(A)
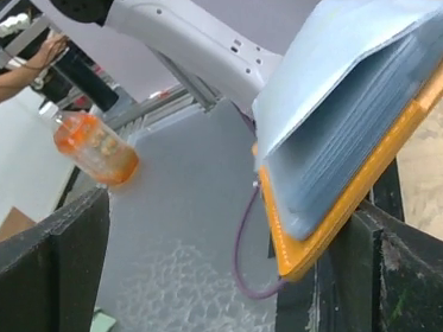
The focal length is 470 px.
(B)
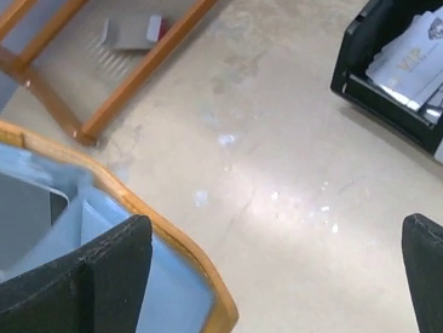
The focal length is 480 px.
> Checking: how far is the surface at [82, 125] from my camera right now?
Roughly 22.8 inches.
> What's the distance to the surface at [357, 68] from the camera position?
Roughly 17.5 inches.
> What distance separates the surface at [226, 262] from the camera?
Roughly 19.1 inches.
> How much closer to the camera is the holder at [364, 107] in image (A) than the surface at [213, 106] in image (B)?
16.9 inches.
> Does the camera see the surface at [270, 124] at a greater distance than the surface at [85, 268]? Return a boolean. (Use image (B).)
True
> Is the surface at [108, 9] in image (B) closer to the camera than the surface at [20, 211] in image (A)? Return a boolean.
True
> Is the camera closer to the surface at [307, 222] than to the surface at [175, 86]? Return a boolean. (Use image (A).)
True
